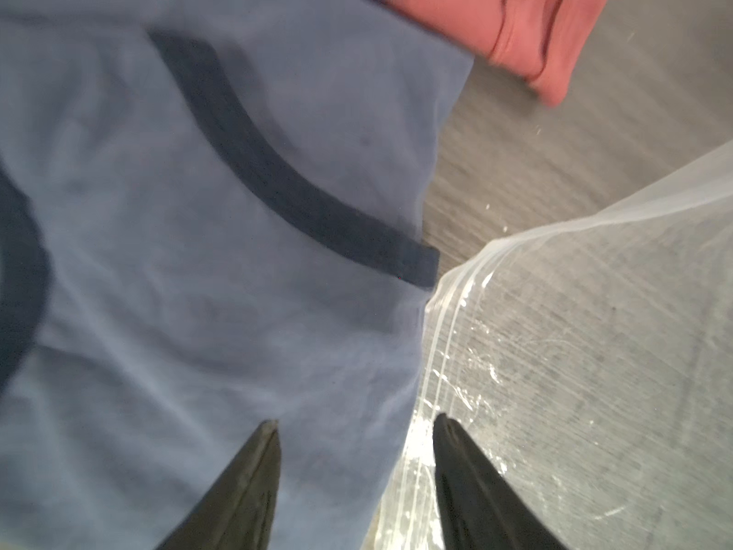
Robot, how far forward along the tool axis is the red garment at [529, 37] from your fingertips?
10.3 centimeters.
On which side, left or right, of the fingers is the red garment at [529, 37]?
Right.
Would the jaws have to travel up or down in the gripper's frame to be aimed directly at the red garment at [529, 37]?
Up.
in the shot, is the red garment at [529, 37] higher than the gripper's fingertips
Yes.
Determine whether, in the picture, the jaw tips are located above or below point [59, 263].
Below.
